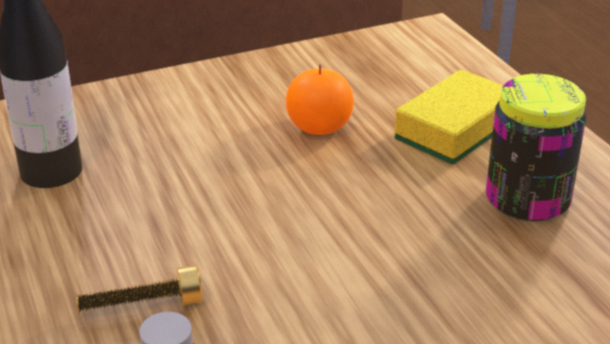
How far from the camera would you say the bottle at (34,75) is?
~0.877 metres
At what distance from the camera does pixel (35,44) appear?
~0.866 metres
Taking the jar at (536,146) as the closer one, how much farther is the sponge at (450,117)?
~0.130 metres
